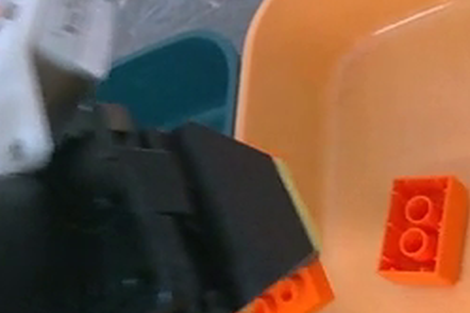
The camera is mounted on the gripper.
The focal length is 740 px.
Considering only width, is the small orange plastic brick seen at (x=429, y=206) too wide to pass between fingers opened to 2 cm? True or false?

true

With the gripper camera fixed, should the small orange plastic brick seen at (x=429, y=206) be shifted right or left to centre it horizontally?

left

